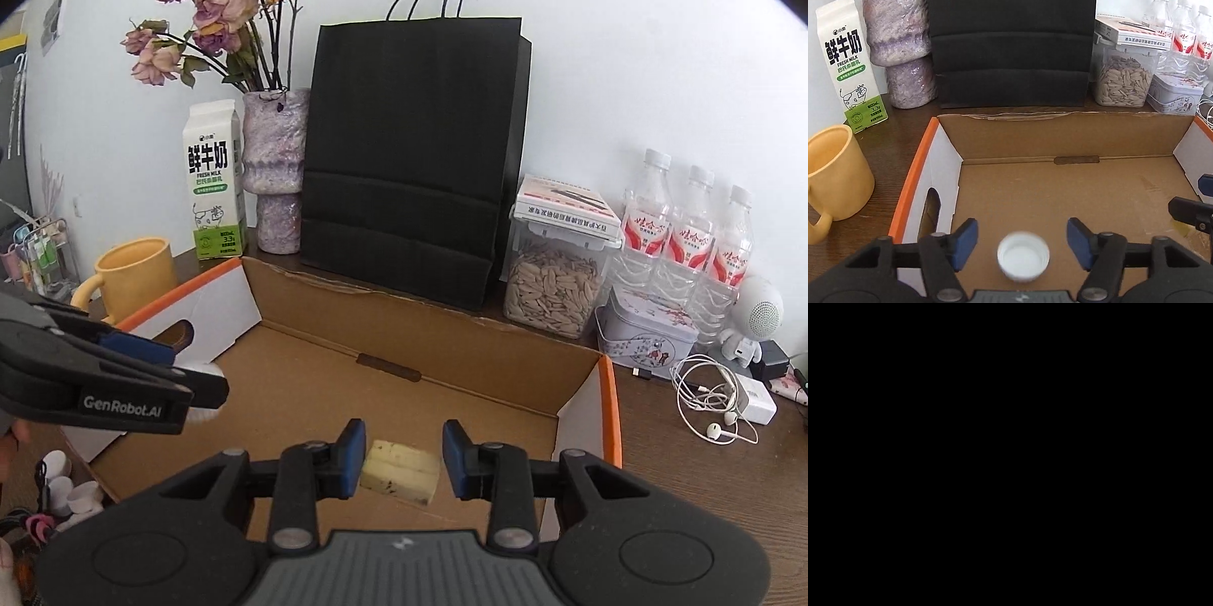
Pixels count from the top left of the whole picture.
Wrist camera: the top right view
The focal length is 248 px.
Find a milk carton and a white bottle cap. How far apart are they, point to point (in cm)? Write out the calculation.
Milk carton: at (849, 64), depth ≈ 29.2 cm
White bottle cap: at (1023, 255), depth ≈ 19.1 cm
Difference across the image ≈ 35.4 cm
Depth difference = 29.2 - 19.1 = 10.1 cm
Distance = √(difference across the image² + depth difference²) = √(35.4² + 10.1²) = 36.8 cm
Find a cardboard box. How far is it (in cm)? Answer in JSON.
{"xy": [1077, 185], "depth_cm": 27.0}
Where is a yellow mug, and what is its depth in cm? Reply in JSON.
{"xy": [830, 183], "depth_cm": 19.6}
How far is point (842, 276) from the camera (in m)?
0.056
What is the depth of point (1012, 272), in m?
0.180
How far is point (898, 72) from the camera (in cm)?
36.4
